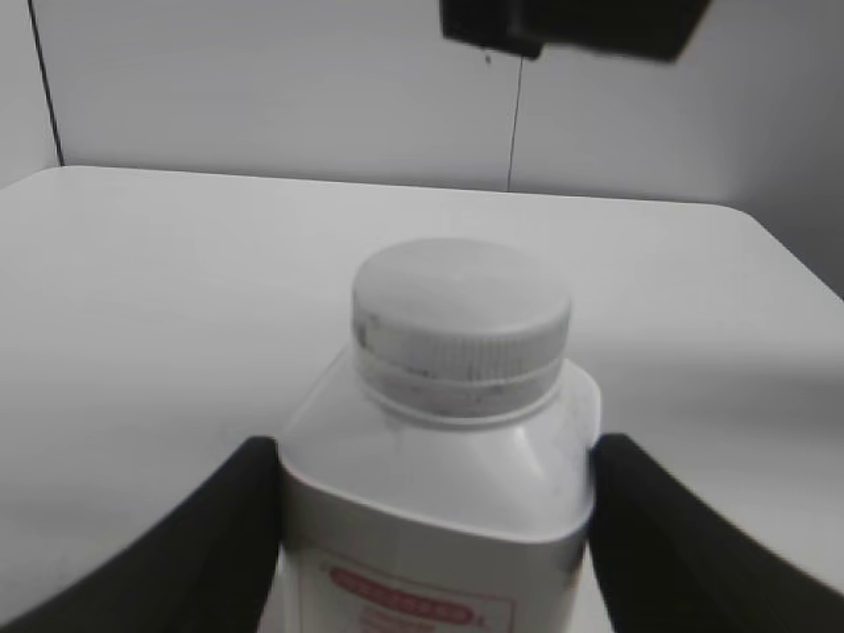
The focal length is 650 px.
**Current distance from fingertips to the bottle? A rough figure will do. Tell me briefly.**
Straight-line range from the fingertips to the bottle: 1 inch.

